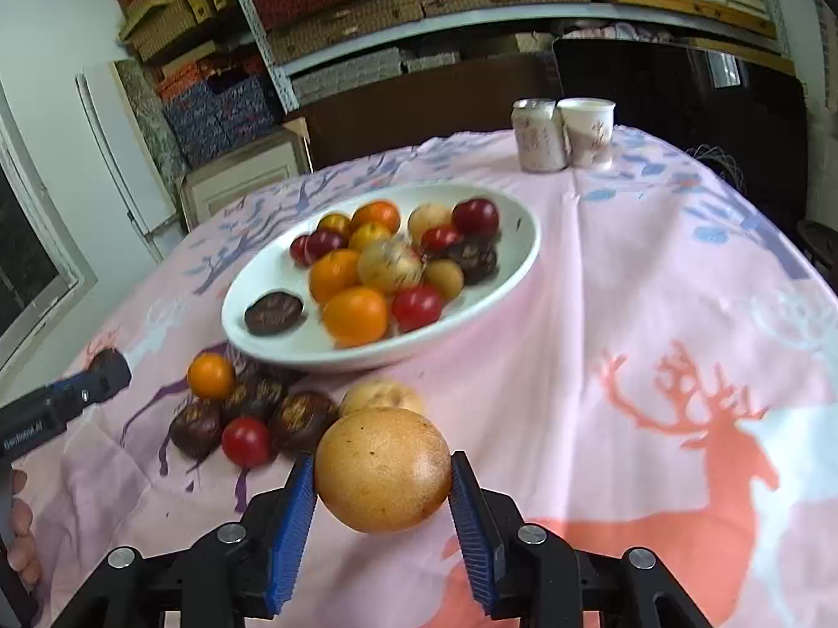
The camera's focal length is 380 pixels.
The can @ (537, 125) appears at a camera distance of 0.360 m.
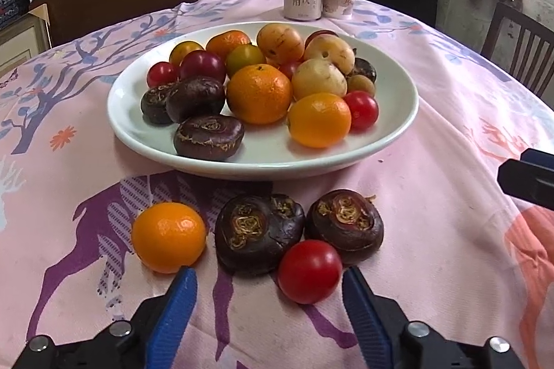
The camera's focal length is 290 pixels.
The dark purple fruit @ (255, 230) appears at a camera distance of 0.139 m.
